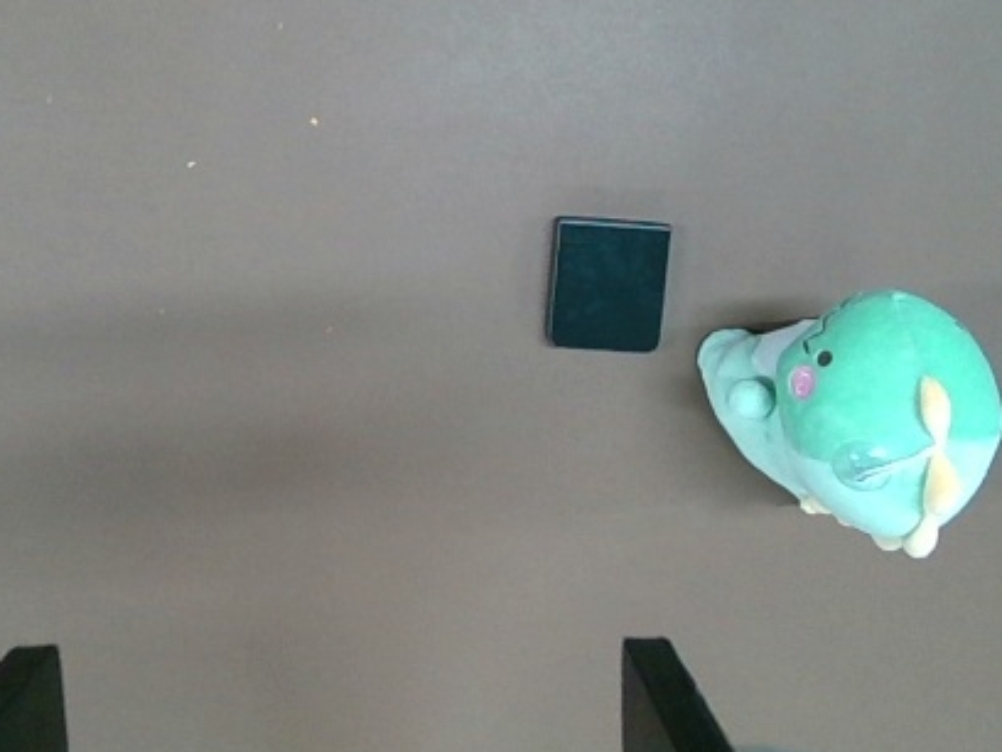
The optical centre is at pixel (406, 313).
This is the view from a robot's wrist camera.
**Tell me the x, y and z of the dinosaur as seen from the camera, in inches, with x forward, y left, z up.**
17.9, -8.5, -2.0

**pos of the phone relative to cam, x forward, y left, z up, in inches**
23.9, -5.1, 0.8

